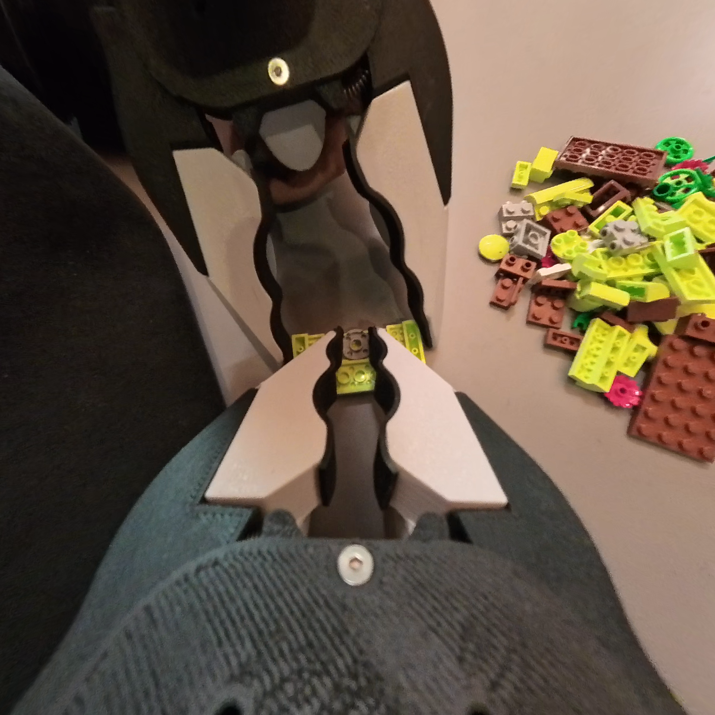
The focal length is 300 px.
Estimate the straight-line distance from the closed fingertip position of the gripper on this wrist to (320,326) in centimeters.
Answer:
2.3

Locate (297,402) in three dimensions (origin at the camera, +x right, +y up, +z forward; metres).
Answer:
(-0.018, -0.013, 0.089)

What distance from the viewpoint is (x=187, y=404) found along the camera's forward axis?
13.2 cm

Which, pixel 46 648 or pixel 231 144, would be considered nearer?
pixel 46 648

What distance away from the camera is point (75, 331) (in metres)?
0.113

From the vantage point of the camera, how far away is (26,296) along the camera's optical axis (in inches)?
4.18

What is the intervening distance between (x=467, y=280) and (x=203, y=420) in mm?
149

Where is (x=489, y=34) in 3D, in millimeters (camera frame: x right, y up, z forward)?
(92, 225, 209)

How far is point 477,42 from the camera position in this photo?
208 mm

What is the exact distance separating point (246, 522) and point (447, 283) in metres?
0.146

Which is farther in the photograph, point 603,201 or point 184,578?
point 603,201

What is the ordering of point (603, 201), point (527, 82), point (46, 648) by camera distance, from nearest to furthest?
1. point (46, 648)
2. point (603, 201)
3. point (527, 82)

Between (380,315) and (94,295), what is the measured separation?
0.126m

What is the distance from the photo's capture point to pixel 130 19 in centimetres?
8.0

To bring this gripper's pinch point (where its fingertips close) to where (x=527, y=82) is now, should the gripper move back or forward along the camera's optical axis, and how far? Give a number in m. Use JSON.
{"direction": "forward", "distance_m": 0.043}

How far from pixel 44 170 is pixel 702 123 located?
0.339 metres

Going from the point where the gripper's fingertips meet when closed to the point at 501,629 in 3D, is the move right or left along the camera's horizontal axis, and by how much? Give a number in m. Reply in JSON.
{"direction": "right", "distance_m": 0.021}

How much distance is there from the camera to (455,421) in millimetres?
83

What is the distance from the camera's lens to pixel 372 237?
175 mm

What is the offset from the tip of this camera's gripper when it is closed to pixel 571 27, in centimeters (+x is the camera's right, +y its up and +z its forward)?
(14.6, 21.0, 5.2)

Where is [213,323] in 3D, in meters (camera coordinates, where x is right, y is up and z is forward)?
(-0.081, 0.019, 0.169)

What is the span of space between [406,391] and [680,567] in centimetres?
14.1

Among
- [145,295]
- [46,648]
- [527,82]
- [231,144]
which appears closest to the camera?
[46,648]

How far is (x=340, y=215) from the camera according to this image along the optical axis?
0.593ft

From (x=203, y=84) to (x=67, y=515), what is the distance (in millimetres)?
134

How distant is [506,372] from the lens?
0.149 meters

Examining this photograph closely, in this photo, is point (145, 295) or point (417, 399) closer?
point (417, 399)
